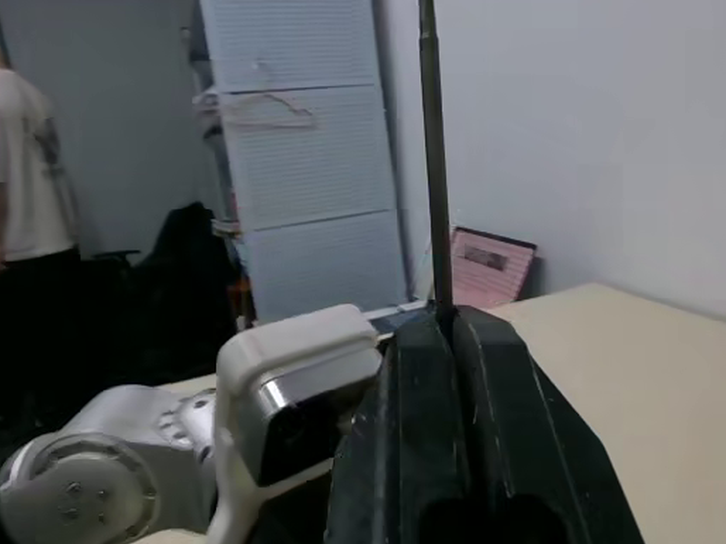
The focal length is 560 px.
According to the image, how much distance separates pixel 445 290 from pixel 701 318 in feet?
2.504

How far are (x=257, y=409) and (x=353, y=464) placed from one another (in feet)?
0.276

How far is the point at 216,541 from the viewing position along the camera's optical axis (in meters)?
0.164

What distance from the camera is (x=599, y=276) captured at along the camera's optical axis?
0.883m

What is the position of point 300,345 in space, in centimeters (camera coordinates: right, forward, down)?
(-1.7, 15.5, 2.0)

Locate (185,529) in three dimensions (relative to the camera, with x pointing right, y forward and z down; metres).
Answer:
(-0.076, 0.240, 0.111)

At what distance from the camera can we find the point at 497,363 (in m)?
0.073

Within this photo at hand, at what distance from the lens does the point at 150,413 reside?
25.4 cm

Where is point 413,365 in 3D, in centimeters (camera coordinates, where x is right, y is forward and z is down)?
(0.7, 7.4, 1.3)

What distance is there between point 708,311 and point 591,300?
158 mm

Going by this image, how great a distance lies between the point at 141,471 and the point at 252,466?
0.111m

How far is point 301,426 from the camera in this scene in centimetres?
14.6

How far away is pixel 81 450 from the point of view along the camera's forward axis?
0.761 feet

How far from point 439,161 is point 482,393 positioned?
0.043 m

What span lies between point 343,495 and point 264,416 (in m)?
0.083

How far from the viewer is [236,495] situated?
15.7cm

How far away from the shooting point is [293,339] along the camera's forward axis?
0.157m

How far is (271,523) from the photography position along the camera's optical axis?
161 mm
